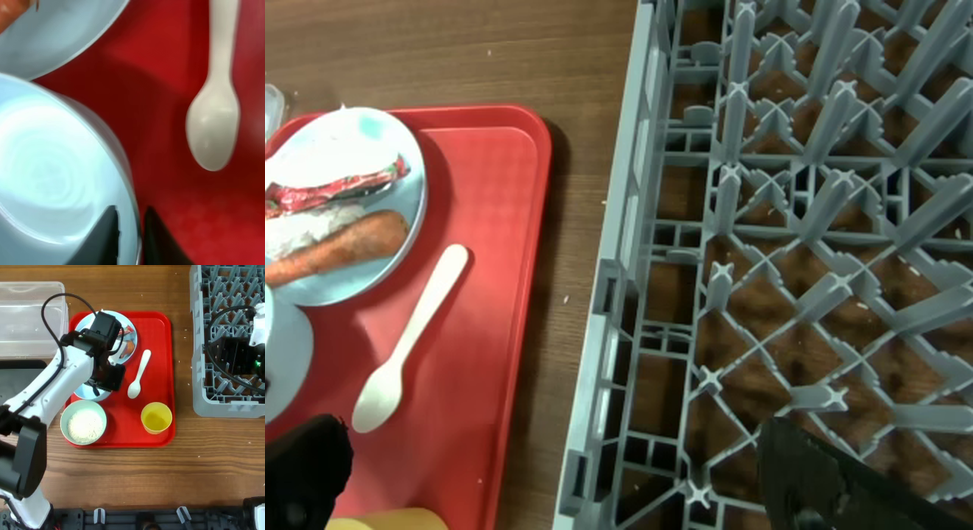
To line the gripper up with the light-blue plate near x=410, y=195, it needs to move 0.118 m to the left.
Counting only the direction the gripper points, the light-blue plate near x=410, y=195 is ahead of the jaw tips by 0.313 m.
Projected onto the approach axis, the distance from the fingertips to the red-and-white wrapper near x=326, y=191 comes to 0.311 m.
The side of the gripper that the red-and-white wrapper near x=326, y=191 is on is the left.
